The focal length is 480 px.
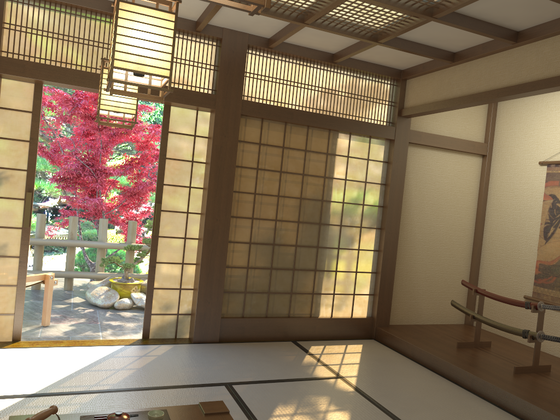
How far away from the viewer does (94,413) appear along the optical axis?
7.60 feet

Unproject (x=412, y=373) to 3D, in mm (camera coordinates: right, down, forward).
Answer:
(1191, 1471, 4356)

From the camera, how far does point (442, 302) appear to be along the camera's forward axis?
585 cm

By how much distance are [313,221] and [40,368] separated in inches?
111

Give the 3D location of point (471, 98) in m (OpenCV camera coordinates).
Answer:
(1.74, -1.01, 4.39)

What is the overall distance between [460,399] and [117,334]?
10.9 ft

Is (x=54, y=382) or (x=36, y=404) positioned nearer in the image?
(x=36, y=404)

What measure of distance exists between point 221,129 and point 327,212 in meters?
1.45

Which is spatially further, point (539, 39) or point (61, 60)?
point (61, 60)

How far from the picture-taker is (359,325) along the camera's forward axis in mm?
5379

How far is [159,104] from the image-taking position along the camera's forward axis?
1059 cm

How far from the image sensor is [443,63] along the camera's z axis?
15.6 ft

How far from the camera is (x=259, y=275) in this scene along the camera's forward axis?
493cm

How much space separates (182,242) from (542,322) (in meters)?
3.37

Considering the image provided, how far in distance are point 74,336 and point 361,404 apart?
2.90m

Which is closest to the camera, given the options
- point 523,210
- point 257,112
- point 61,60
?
point 61,60

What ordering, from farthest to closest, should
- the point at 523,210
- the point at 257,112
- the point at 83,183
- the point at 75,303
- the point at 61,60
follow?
the point at 83,183, the point at 75,303, the point at 523,210, the point at 257,112, the point at 61,60

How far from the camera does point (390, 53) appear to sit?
4814 millimetres

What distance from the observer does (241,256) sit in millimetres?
4850

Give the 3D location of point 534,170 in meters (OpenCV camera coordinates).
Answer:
(2.80, -0.43, 5.35)

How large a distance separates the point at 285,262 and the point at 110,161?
6.57 m

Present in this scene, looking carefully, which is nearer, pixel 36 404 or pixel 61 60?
pixel 36 404

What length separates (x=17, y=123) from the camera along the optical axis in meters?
4.12
